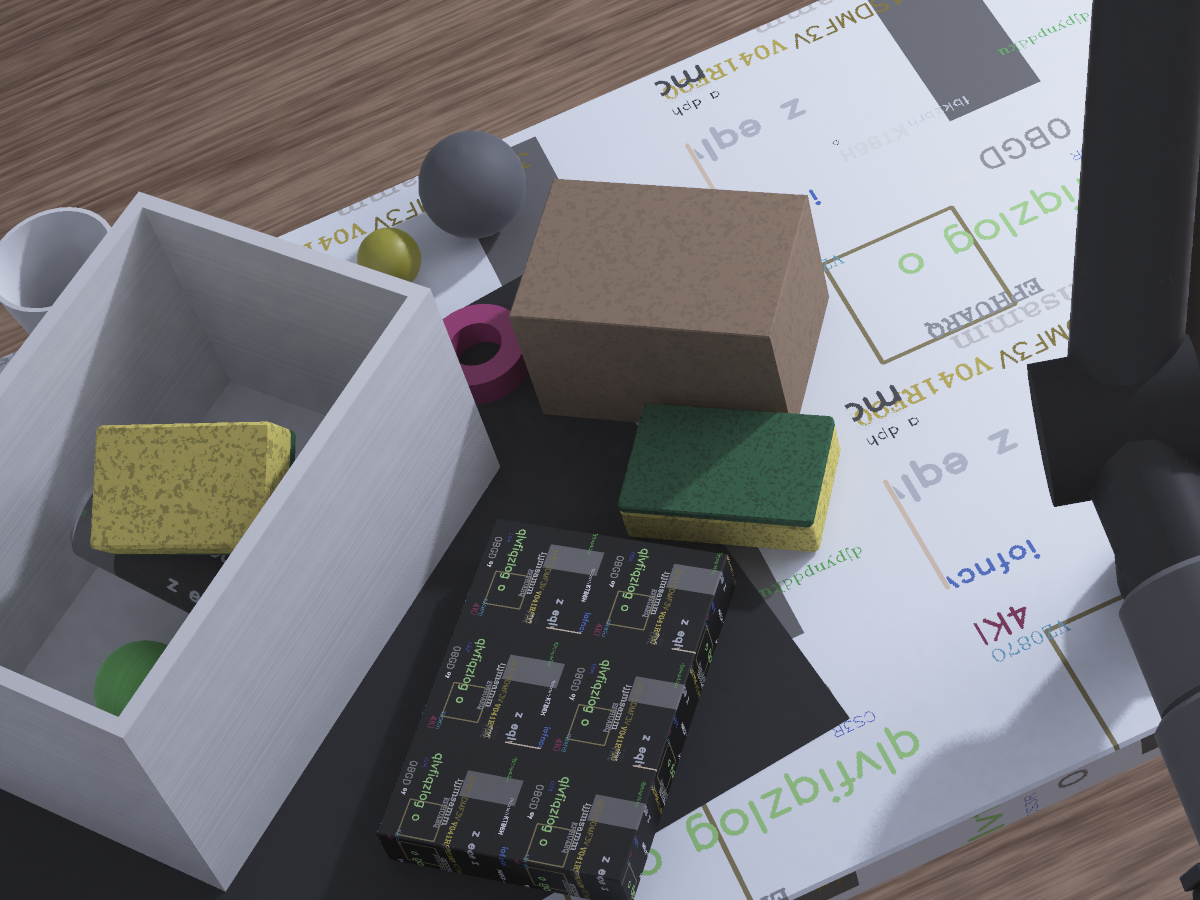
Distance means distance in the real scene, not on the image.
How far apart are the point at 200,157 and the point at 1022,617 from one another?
1.464 m

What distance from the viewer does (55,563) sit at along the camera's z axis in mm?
1642

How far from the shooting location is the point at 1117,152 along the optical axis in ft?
3.461

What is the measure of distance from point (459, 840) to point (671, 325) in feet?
1.016

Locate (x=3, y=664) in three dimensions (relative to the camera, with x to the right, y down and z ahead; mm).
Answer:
(-342, 123, 1628)

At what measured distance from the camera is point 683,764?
1.530m

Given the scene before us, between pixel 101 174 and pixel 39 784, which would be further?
pixel 101 174

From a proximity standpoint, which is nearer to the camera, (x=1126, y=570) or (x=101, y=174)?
(x=1126, y=570)

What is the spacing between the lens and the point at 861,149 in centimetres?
175.6

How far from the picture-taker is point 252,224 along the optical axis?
2.745 metres

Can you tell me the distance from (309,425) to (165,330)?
107 millimetres

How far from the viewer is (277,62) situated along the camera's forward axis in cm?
286.6

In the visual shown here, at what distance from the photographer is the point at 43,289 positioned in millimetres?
1765

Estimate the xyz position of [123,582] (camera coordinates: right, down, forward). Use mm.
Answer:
(-280, 78, 1671)

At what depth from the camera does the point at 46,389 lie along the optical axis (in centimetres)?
158.4

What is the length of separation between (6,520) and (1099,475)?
73.2 centimetres

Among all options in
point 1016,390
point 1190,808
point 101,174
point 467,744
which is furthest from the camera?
point 101,174
